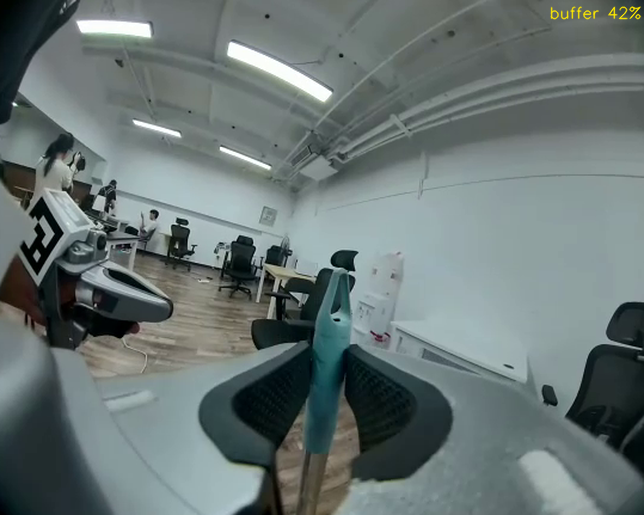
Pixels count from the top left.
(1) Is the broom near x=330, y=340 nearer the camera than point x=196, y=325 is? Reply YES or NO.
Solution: YES
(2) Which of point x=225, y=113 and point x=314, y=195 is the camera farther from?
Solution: point x=314, y=195
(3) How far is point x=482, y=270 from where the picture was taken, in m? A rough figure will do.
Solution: 1.1 meters
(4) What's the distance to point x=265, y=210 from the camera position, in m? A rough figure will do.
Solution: 4.8 meters
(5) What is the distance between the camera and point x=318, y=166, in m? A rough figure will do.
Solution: 3.1 meters
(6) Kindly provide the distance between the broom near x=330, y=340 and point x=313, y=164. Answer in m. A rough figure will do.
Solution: 3.4 meters
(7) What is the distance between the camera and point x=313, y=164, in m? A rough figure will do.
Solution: 3.0 meters
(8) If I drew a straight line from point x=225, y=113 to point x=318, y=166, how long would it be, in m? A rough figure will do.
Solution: 2.1 meters
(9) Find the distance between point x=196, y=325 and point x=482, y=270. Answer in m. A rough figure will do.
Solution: 2.8 meters
